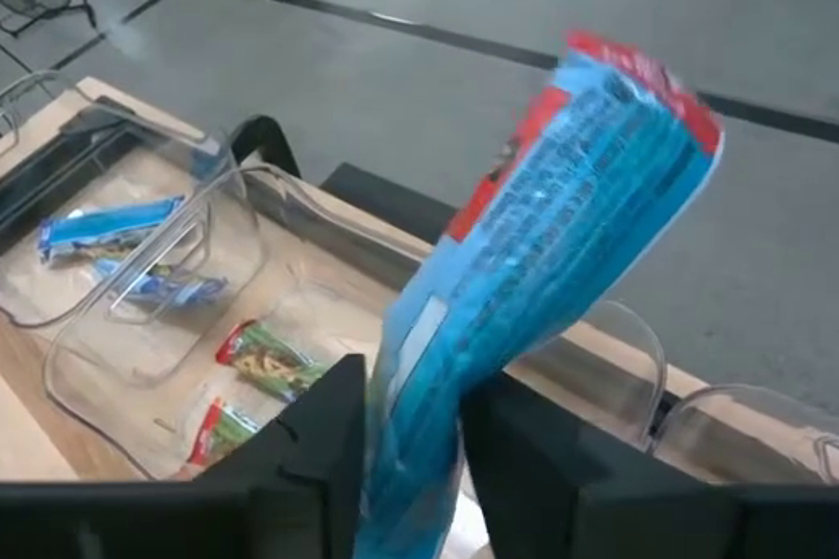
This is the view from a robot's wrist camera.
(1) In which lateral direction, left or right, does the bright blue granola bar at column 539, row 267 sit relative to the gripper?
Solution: Right.
